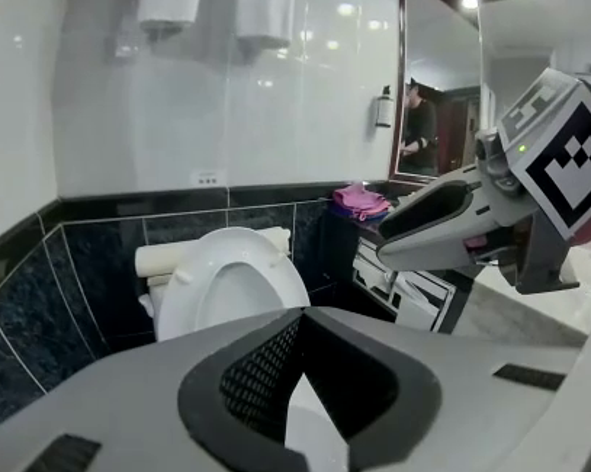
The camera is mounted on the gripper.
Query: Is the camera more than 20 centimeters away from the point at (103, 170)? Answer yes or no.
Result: yes
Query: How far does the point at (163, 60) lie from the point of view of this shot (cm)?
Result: 38.3 centimeters
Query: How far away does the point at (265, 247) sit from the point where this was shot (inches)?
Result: 19.4 inches
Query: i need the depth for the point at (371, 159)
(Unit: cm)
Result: 82.1 centimeters
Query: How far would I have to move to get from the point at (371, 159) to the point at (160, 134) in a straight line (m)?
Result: 0.743 meters
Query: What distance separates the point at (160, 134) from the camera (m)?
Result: 0.460 meters
